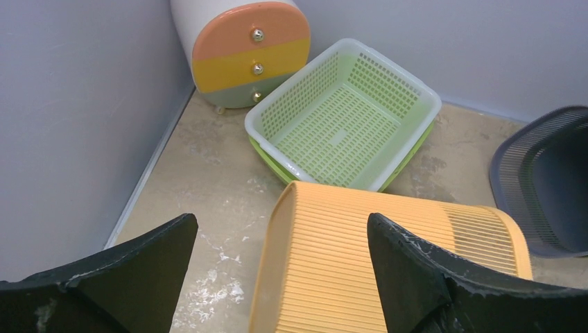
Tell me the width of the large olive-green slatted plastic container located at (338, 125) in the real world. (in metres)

about 0.269 m

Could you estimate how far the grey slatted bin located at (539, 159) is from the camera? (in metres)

about 0.661 m

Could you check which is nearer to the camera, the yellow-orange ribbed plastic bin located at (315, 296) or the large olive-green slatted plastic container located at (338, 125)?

the yellow-orange ribbed plastic bin

